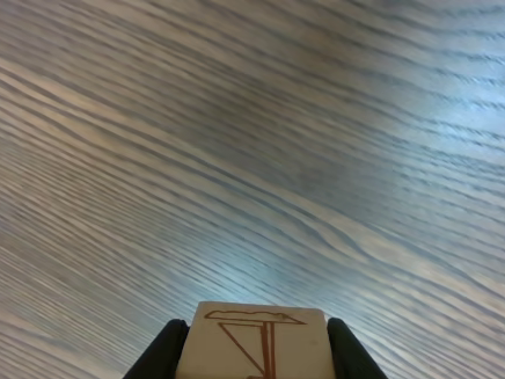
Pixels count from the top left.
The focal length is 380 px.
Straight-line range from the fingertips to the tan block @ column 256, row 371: 0.9 in.
